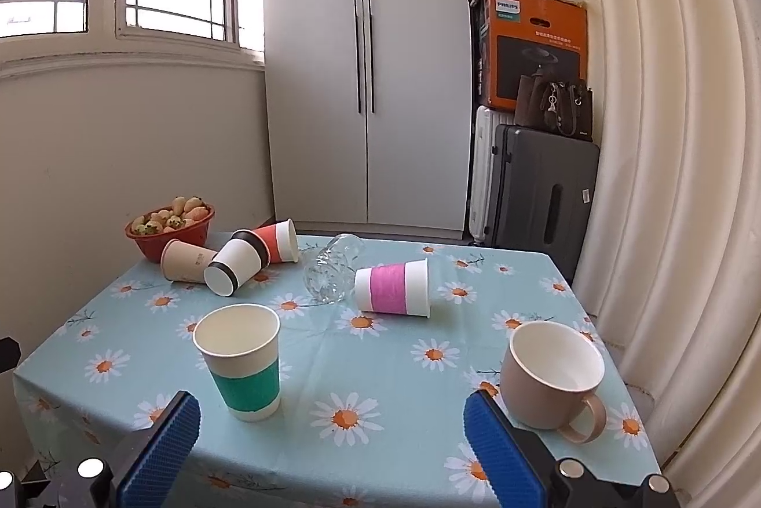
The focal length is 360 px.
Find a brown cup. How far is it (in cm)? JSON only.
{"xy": [186, 261], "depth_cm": 52.5}
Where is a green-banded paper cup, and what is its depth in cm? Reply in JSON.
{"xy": [241, 362], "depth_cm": 27.0}
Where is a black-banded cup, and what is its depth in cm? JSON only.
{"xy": [234, 266], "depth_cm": 50.2}
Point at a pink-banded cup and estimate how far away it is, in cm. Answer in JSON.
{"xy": [391, 288], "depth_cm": 42.5}
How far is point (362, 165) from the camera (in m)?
1.679
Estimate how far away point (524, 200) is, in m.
1.103
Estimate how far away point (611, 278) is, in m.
0.948
